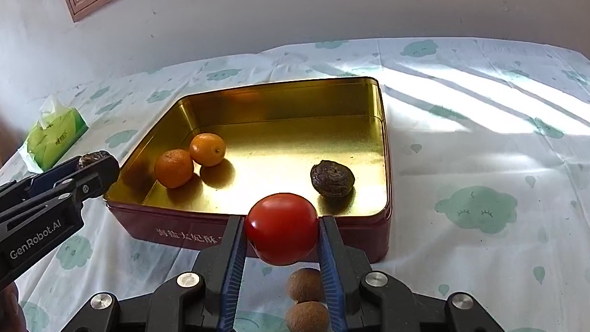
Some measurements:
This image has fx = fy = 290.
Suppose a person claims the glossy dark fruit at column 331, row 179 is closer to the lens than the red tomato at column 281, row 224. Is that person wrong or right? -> wrong
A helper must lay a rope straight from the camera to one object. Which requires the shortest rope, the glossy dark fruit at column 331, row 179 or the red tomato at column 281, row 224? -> the red tomato
